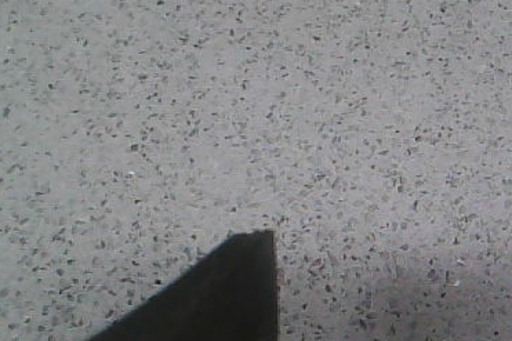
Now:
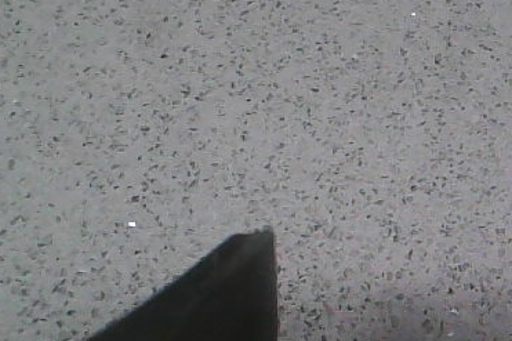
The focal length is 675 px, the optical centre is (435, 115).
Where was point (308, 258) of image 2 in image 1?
[311, 208]
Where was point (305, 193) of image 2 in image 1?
[308, 143]
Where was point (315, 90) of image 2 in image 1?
[317, 38]
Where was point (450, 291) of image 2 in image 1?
[456, 242]
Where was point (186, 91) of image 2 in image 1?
[185, 39]
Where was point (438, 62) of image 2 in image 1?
[443, 10]
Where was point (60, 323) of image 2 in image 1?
[60, 272]
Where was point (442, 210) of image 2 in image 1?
[447, 161]
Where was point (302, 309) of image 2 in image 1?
[306, 259]
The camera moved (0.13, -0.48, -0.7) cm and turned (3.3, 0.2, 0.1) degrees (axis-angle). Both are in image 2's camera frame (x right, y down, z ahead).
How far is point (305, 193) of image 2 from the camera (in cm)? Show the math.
In image 1: (308, 143)
Lens distortion: small
With the camera's turn undone = (308, 143) rotated by (-3.3, -0.2, -0.1) degrees = (305, 182)
Disparity in y = 182 − 193 = -11 px
Pixels from centre = 182 − 115 = 67 px
Depth = (focal length × move down − pixels from centre × move ahead) / disparity = (675 × (-0.48) − 67 × (-0.7)) / (-11) = (-324 − (-46.9)) / (-11) = -277.1 / (-11) = 25.2 cm
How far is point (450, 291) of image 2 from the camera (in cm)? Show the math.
In image 1: (456, 242)
Lens distortion: small
With the camera's turn undone = (456, 242) rotated by (-3.3, -0.2, -0.1) degrees = (454, 283)
Disparity in y = 283 − 291 = -8 px, too small to triangulate
Estimated depth ≈ 24.3 cm
